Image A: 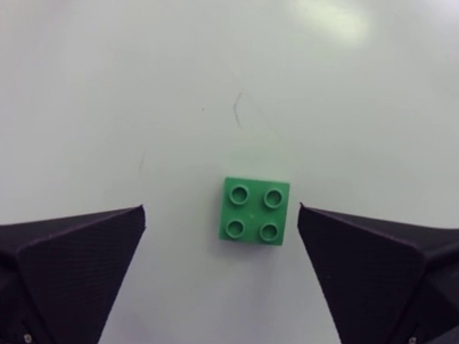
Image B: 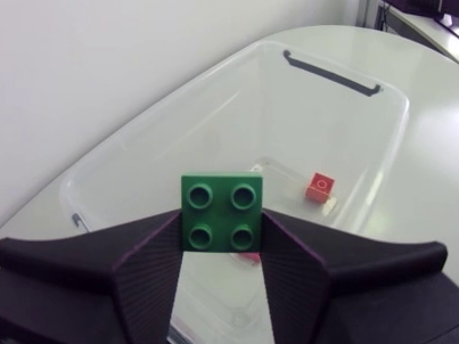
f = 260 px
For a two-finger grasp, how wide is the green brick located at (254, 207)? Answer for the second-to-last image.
It measures about 3.2 centimeters.

